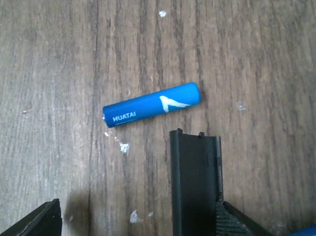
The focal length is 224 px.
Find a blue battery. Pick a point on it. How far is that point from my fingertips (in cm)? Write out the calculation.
Where the fingertips would meet: pixel (145, 215), depth ≈ 9.5 cm
Blue battery: pixel (150, 104), depth ≈ 9.7 cm
Forward = object depth - fingertip depth = 9.7 - 9.5 = 0.2 cm
Right of the fingertips ≈ 0.2 cm
Down from the fingertips ≈ -4.8 cm
Distance = sqrt(forward^2 + right^2 + down^2) = sqrt(0.2^2 + 0.2^2 + (-4.8)^2) = 4.8 cm
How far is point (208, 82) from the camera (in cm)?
10.5
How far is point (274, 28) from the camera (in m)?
0.10
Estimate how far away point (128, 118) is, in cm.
9.8
